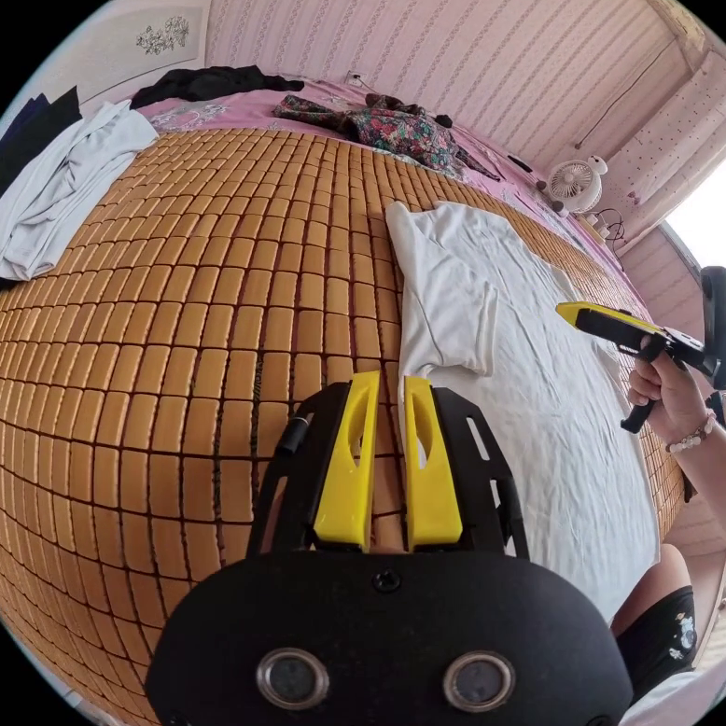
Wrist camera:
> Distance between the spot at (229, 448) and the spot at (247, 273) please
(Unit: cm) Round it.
I get 14 centimeters.
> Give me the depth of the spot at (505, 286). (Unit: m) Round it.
Roughly 0.31 meters.
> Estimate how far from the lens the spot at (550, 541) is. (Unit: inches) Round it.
Around 6 inches.
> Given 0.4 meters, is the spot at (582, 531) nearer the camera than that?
yes
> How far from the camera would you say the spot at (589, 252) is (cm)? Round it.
Approximately 64 centimeters.
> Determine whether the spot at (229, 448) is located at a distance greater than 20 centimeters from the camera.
no
